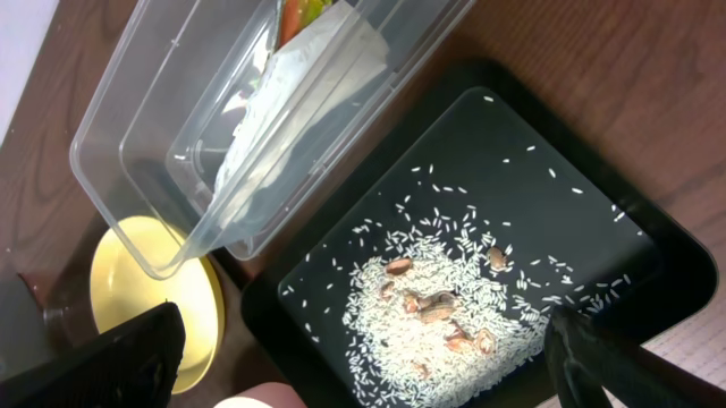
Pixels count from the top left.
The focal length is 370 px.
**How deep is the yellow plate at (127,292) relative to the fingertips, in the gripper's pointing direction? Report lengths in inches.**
10.1 in

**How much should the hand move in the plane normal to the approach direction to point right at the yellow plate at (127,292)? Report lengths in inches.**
left: 10.3 in, down: 7.5 in

